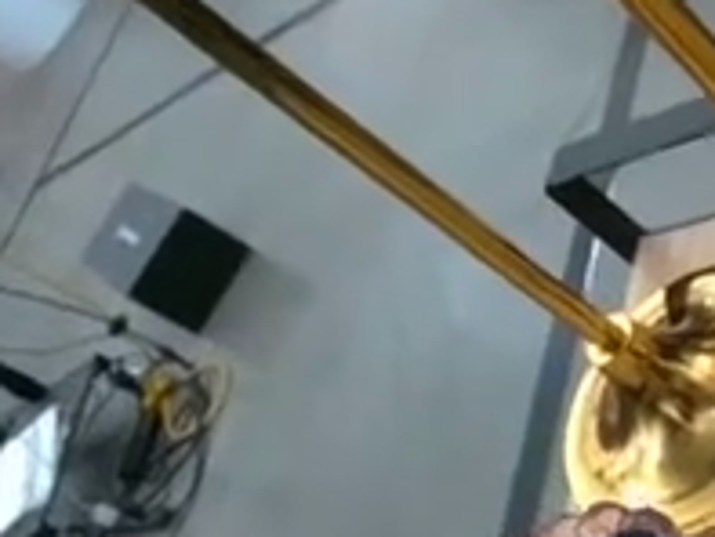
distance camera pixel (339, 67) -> 3424 mm
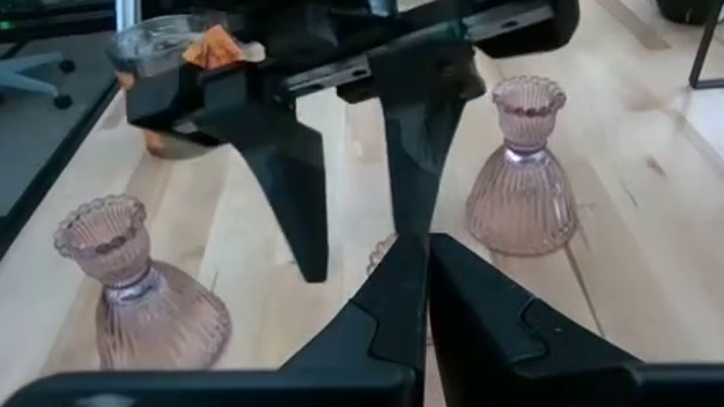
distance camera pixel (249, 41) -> 208 mm
